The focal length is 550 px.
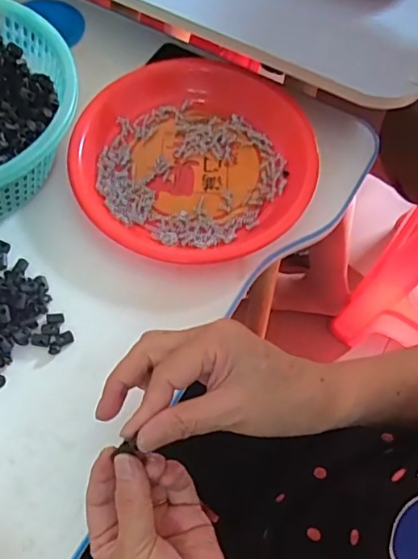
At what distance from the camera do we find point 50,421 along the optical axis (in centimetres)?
41.3

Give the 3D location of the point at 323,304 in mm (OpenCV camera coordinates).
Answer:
(246, 59, 1207)

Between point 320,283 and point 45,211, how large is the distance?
800 millimetres

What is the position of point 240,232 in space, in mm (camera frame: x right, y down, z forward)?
(27, -42, 514)

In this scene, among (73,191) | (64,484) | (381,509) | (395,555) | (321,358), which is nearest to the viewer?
(395,555)

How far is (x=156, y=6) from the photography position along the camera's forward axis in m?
0.575

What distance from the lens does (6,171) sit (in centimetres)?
44.4

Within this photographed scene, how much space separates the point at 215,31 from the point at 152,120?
10.2cm

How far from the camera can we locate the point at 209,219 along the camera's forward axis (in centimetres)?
52.2

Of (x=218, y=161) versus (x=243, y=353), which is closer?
(x=243, y=353)

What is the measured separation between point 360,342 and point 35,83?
87.5 centimetres

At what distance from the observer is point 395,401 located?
34.0 centimetres

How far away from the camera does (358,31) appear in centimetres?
57.9

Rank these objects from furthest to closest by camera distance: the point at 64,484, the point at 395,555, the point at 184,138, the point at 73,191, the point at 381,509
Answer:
the point at 184,138 > the point at 73,191 > the point at 64,484 > the point at 381,509 > the point at 395,555

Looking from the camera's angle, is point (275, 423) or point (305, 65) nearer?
point (275, 423)

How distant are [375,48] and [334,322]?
72.1 centimetres

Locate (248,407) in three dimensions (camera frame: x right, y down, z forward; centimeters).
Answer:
(2.2, 7.2, 30.2)

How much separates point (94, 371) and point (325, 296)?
0.846m

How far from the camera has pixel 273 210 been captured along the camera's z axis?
1.731ft

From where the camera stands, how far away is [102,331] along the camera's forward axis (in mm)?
457

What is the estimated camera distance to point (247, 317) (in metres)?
0.895

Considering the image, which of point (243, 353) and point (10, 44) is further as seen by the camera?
point (10, 44)

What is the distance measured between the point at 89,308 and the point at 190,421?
19.9cm
